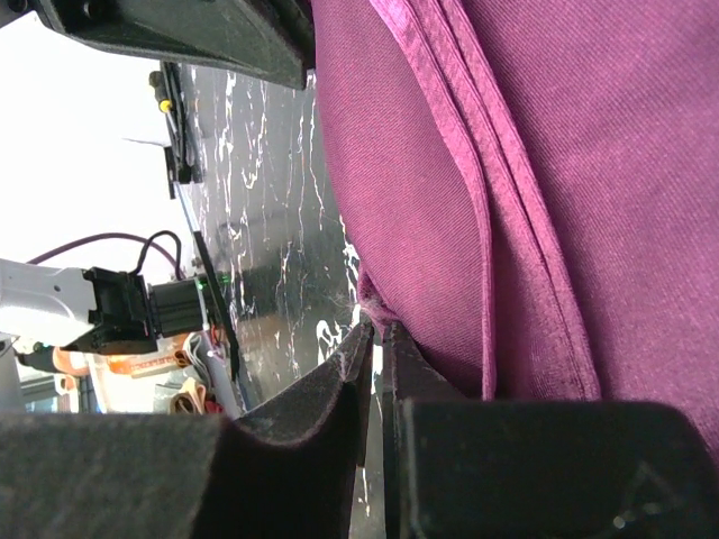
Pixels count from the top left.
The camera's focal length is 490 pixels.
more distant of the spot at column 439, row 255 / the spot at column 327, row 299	spot at column 327, row 299
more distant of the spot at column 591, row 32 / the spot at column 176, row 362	spot at column 176, row 362
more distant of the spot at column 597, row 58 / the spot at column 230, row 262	spot at column 230, row 262
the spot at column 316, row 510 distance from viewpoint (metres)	0.06
